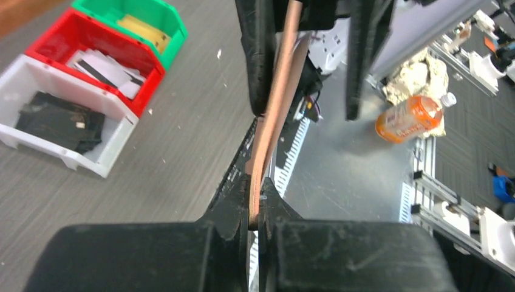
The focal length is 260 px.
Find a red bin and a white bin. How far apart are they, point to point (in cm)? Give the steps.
Red bin: at (78, 33), depth ≈ 48.0 cm
White bin: at (29, 77), depth ≈ 40.6 cm
Offset in the image plane ≈ 10.5 cm
Depth offset = 48.0 - 40.6 = 7.4 cm
Straight-line distance = sqrt(offset in the image plane^2 + depth offset^2) = sqrt(10.5^2 + 7.4^2) = 12.8 cm
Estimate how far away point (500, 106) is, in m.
3.317
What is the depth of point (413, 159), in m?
0.816
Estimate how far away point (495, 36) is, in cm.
104.2
